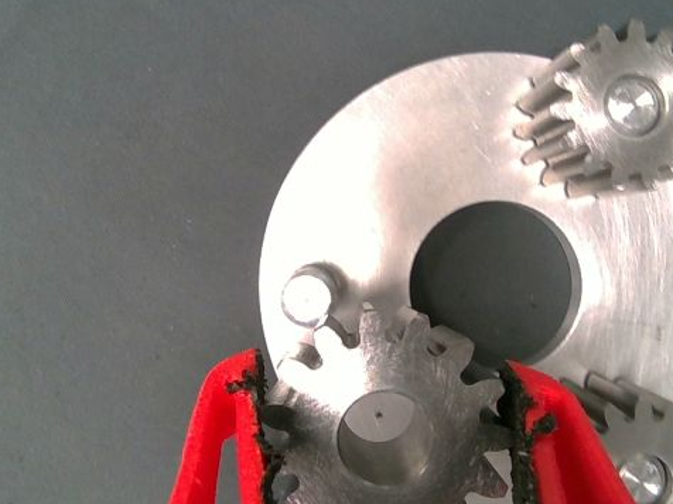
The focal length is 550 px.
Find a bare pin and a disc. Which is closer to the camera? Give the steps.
Bare pin: at (308, 295), depth: about 13.2 cm
Disc: at (658, 264), depth: about 15.8 cm
Comparison: 13.2 < 15.8
Answer: bare pin
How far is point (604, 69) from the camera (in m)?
0.132
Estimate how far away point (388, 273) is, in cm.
15.8
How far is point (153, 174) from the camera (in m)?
0.164
